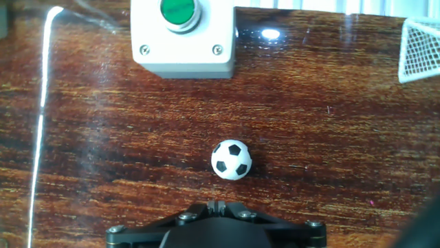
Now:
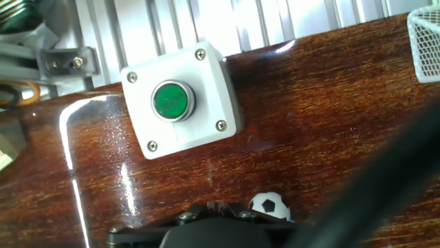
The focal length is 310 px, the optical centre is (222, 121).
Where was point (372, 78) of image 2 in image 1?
[360, 66]
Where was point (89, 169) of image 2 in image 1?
[66, 73]
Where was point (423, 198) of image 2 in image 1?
[373, 187]
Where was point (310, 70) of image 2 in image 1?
[307, 43]
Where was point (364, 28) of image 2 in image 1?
[365, 20]
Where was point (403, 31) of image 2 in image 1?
[397, 33]
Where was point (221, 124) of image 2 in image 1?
[217, 48]
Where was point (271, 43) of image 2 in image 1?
[279, 6]
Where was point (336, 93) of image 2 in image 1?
[324, 70]
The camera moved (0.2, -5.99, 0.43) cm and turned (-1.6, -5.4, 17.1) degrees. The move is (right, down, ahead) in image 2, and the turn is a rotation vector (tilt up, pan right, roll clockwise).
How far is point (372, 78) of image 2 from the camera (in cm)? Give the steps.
Same point in image 1: (360, 66)
Lens distortion: small
With the camera's turn undone = (360, 66) rotated by (1.6, 5.4, -17.1) degrees = (372, 10)
Parallax in y = 10 - 78 = -68 px
Pixels from centre = 10 - 121 = -111 px
Depth = (focal length · move down - pixels from centre · move ahead) / parallax = (310 · (-5.99) - (-111) · 0.43) / (-68) = (-1856.9 - (-47.73)) / (-68) = -1809.17 / (-68) = 26.6 cm
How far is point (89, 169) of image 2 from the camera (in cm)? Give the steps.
Same point in image 1: (66, 73)
Lens distortion: small
With the camera's turn undone = (66, 73) rotated by (1.6, 5.4, -17.1) degrees = (92, 108)
Parallax in y = 108 - 169 = -61 px
Pixels from centre = 108 - 121 = -13 px
Depth = (focal length · move down - pixels from centre · move ahead) / parallax = (310 · (-5.99) - (-13) · 0.43) / (-61) = (-1856.9 - (-5.59)) / (-61) = -1851.31 / (-61) = 30.3 cm
